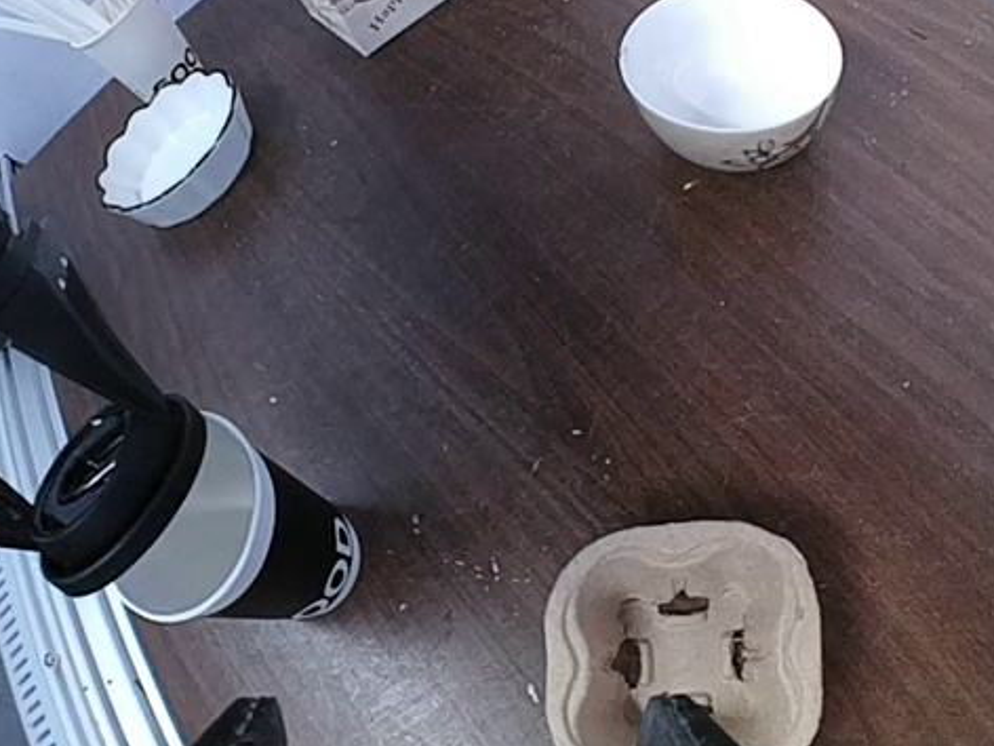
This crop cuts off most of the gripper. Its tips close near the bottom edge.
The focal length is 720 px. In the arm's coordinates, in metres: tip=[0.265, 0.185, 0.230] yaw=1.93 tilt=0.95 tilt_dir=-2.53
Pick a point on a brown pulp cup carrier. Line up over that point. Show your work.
Brown pulp cup carrier: pixel (681, 645)
Spot straight below the gripper: (627, 712)
Error right in the image: about 0.024 m
Error up in the image: about 0.026 m
Image right, in the arm's axes = (cos(yaw), sin(yaw)) = (cos(1.93), sin(1.93)) = (-0.352, 0.936)
Image up, in the arm's axes = (-sin(yaw), cos(yaw)) = (-0.936, -0.352)
Move = error right * image right + error up * image up = 0.024 * (-0.352, 0.936) + 0.026 * (-0.936, -0.352) = (-0.033, 0.013) m
Target = tip + move = (0.265, 0.185) + (-0.033, 0.013) = (0.232, 0.198) m
Length of the move = sqrt((-0.033)^2 + 0.013^2) = 0.035 m
Lined up before the move (within 0.02 m)? 0.035 >= 0.02, so no
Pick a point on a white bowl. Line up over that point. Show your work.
White bowl: pixel (733, 70)
Spot straight below the gripper: (627, 712)
Error right in the image: about 0.106 m
Error up in the image: about 0.322 m
Image right, in the arm's axes = (cos(yaw), sin(yaw)) = (cos(1.93), sin(1.93)) = (-0.352, 0.936)
Image up, in the arm's axes = (-sin(yaw), cos(yaw)) = (-0.936, -0.352)
Move = error right * image right + error up * image up = 0.106 * (-0.352, 0.936) + 0.322 * (-0.936, -0.352) = (-0.339, -0.014) m
Target = tip + move = (0.265, 0.185) + (-0.339, -0.014) = (-0.074, 0.171) m
Length of the move = sqrt((-0.339)^2 + (-0.014)^2) = 0.339 m
Lined up before the move (within 0.02 m)? 0.339 >= 0.02, so no
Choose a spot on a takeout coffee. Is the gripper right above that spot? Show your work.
Takeout coffee: pixel (270, 551)
Spot straight below the gripper: (627, 712)
Error right in the image: about -0.124 m
Error up in the image: about 0.065 m
Image right, in the arm's axes = (cos(yaw), sin(yaw)) = (cos(1.93), sin(1.93)) = (-0.352, 0.936)
Image up, in the arm's axes = (-sin(yaw), cos(yaw)) = (-0.936, -0.352)
Move = error right * image right + error up * image up = -0.124 * (-0.352, 0.936) + 0.065 * (-0.936, -0.352) = (-0.017, -0.139) m
Target = tip + move = (0.265, 0.185) + (-0.017, -0.139) = (0.248, 0.046) m
Length of the move = sqrt((-0.017)^2 + (-0.139)^2) = 0.140 m
Lined up (within 0.02 m)? 0.140 >= 0.02, so no
